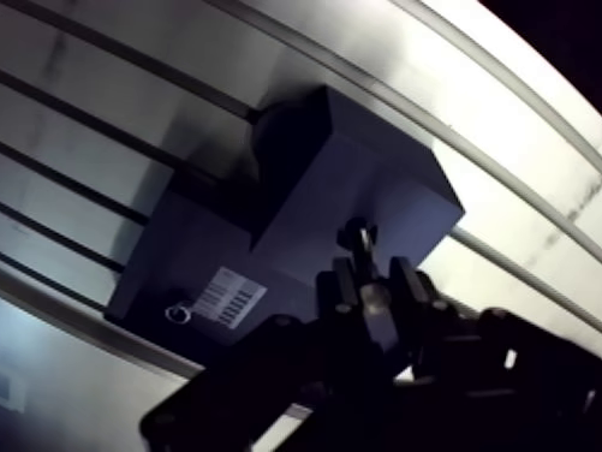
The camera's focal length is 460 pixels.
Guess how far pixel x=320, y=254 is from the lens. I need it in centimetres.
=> 22 centimetres.
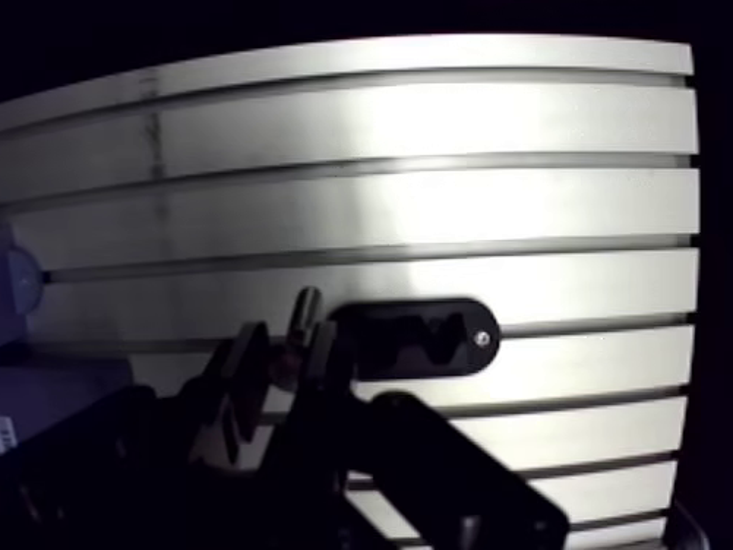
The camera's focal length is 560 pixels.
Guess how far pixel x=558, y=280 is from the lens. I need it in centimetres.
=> 32 centimetres.
